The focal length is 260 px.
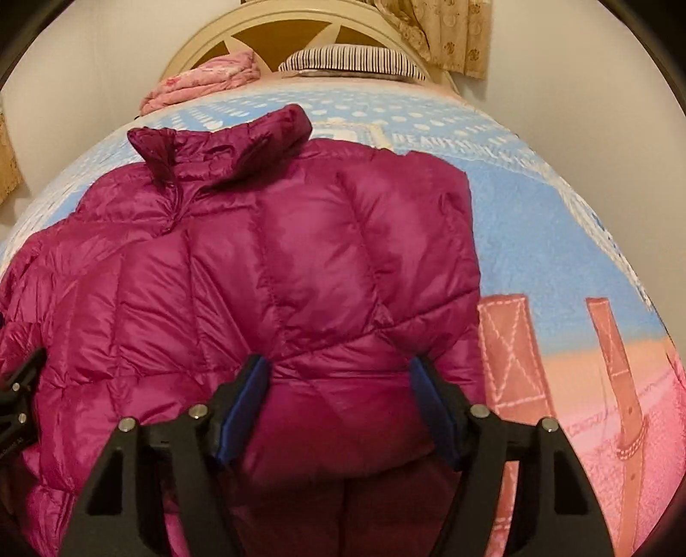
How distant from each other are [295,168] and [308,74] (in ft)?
3.557

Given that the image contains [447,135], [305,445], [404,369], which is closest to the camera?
[305,445]

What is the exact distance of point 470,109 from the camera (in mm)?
565

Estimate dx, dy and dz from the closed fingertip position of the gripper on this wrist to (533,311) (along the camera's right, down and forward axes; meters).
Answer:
(0.130, -0.025, 0.007)

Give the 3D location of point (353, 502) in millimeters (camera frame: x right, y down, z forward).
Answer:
(7, 79, 76)

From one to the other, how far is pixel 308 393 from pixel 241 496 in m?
0.051

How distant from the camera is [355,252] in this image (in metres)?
0.121

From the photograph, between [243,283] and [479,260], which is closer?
[243,283]

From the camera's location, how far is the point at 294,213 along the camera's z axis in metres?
0.137

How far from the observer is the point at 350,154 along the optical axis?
0.691ft

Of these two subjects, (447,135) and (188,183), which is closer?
(188,183)

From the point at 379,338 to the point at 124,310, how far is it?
0.133 meters

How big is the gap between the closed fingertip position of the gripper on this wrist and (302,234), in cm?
6.9

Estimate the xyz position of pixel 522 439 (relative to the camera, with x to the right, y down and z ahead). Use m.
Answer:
(0.060, 0.046, 0.057)

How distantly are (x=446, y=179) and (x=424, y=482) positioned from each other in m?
0.165

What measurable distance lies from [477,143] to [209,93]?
1.077m

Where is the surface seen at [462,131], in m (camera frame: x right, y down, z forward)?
(0.238, -0.302, 0.374)

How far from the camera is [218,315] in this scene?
113 millimetres

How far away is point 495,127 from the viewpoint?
470mm

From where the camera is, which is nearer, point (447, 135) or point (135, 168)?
point (135, 168)

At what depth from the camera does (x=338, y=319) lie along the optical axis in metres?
0.108

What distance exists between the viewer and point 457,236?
120mm

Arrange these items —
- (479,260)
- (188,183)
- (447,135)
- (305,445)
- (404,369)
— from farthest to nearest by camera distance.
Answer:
(447,135)
(188,183)
(479,260)
(404,369)
(305,445)

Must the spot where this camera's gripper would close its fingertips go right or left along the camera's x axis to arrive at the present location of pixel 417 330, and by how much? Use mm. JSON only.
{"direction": "right", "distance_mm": 34}

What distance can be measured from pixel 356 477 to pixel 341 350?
53mm

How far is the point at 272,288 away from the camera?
0.118 metres

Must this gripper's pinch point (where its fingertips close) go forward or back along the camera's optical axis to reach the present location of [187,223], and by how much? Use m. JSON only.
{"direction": "forward", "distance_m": 0.043}
